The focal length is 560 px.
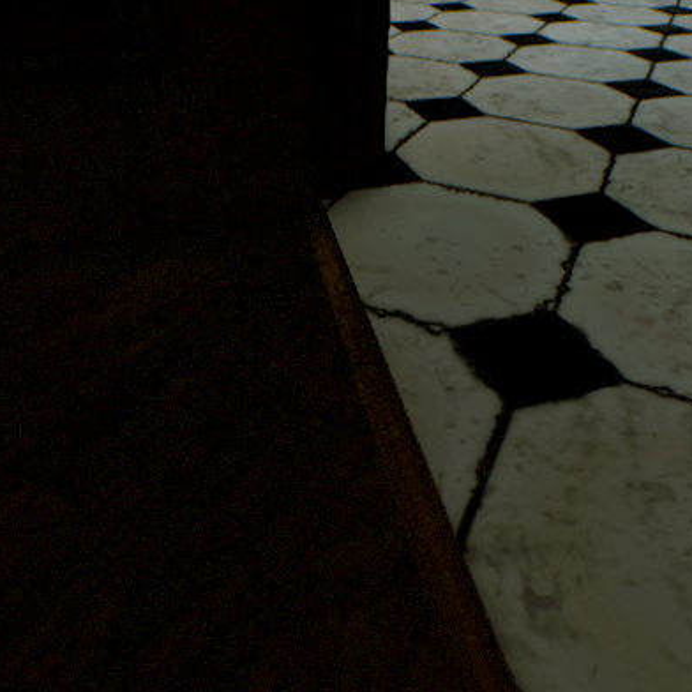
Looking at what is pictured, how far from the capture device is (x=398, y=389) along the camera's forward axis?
633 millimetres

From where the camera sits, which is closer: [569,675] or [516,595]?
[569,675]

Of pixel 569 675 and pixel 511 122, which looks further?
pixel 511 122

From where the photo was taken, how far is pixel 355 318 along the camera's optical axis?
73cm

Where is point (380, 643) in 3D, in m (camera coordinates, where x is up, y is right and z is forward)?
(-0.23, 0.03, 0.42)

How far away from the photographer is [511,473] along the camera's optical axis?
1.77ft

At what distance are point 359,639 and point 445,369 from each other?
1.08 ft

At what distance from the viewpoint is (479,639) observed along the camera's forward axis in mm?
411

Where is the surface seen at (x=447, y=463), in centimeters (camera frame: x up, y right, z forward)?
(-12, 10, 55)

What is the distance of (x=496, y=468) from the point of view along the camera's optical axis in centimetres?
54

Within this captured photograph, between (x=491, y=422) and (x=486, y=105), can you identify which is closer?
(x=491, y=422)

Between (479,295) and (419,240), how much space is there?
0.17 meters

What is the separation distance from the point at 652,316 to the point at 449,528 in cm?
45

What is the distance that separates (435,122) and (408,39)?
81 cm

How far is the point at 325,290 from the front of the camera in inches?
31.0

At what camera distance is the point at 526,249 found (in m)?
0.87

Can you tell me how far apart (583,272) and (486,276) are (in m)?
0.14

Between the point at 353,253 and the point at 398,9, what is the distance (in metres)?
1.92

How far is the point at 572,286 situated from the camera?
2.60ft

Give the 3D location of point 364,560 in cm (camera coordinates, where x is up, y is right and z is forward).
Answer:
(-18, 2, 47)

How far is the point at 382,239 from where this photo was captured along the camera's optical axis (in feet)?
2.95

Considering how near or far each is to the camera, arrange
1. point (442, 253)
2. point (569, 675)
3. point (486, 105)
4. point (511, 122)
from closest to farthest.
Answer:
point (569, 675)
point (442, 253)
point (511, 122)
point (486, 105)

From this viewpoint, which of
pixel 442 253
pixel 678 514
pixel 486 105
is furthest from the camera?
pixel 486 105
